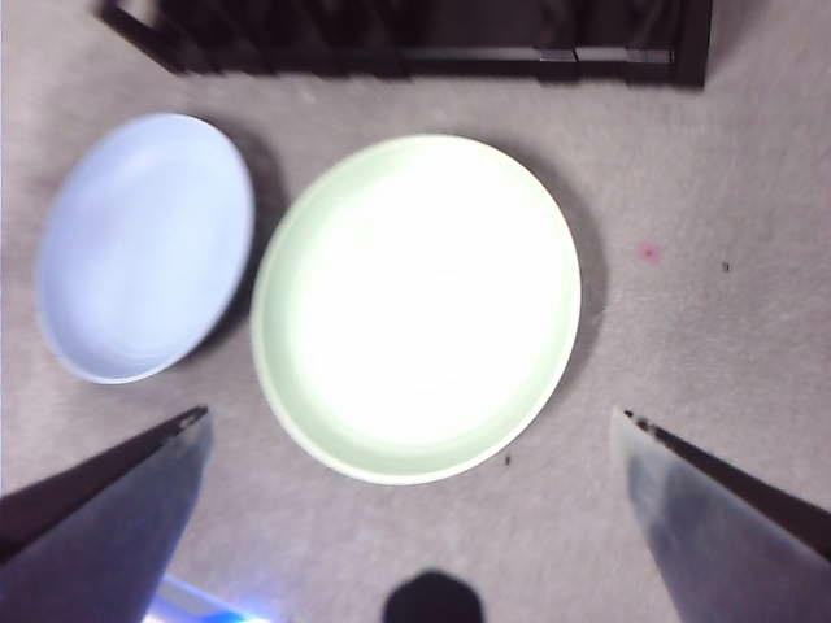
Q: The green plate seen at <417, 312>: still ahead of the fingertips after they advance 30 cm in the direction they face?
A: No
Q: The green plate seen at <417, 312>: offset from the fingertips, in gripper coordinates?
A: Left: 0.5 cm; down: 5.6 cm; forward: 21.2 cm
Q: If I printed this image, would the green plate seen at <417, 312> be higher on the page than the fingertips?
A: Yes
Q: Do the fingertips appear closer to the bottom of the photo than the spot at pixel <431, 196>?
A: Yes
